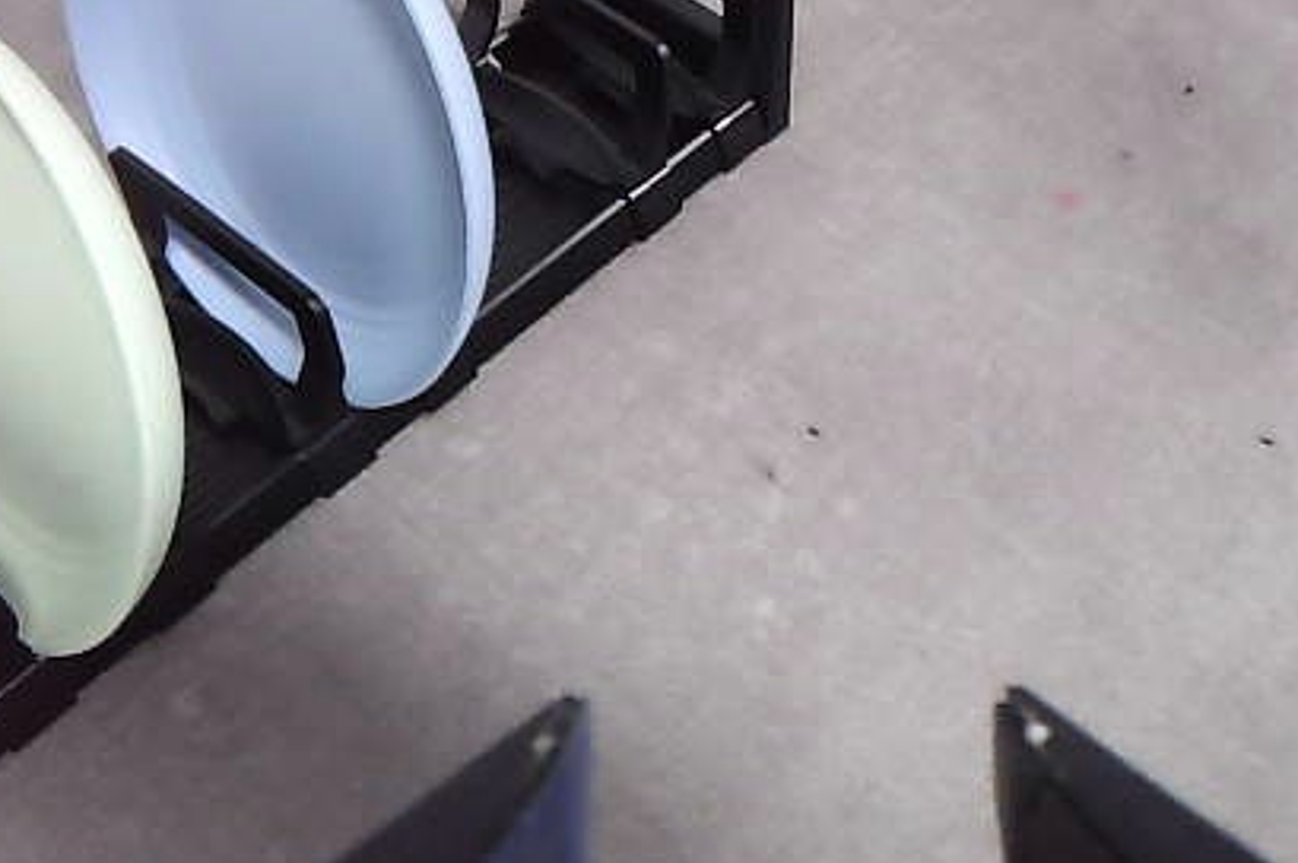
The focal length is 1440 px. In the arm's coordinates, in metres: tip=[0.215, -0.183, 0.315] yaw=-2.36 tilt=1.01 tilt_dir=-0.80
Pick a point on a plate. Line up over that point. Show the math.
Plate: pixel (264, 36)
Where the gripper would land: below the image
Error right in the image ~ -0.170 m
Error up in the image ~ 0.335 m
Image right, in the arm's axes = (cos(yaw), sin(yaw)) = (cos(-2.36), sin(-2.36)) = (-0.710, -0.704)
Image up, in the arm's axes = (-sin(yaw), cos(yaw)) = (0.704, -0.710)
Move = error right * image right + error up * image up = -0.170 * (-0.710, -0.704) + 0.335 * (0.704, -0.710) = (0.357, -0.118) m
Target = tip + move = (0.215, -0.183) + (0.357, -0.118) = (0.572, -0.301) m
Length of the move = sqrt(0.357**2 + (-0.118)**2) = 0.376 m
Lined up already (within 0.02 m)? 0.376 >= 0.02, so no
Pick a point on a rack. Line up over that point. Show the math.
Rack: pixel (636, 68)
Where the gripper would land: below the image
Error right in the image ~ -0.055 m
Error up in the image ~ 0.380 m
Image right, in the arm's axes = (cos(yaw), sin(yaw)) = (cos(-2.36), sin(-2.36)) = (-0.710, -0.704)
Image up, in the arm's axes = (-sin(yaw), cos(yaw)) = (0.704, -0.710)
Move = error right * image right + error up * image up = -0.055 * (-0.710, -0.704) + 0.380 * (0.704, -0.710) = (0.307, -0.231) m
Target = tip + move = (0.215, -0.183) + (0.307, -0.231) = (0.522, -0.414) m
Length of the move = sqrt(0.307**2 + (-0.231)**2) = 0.384 m
Lined up already (within 0.02 m)? 0.384 >= 0.02, so no
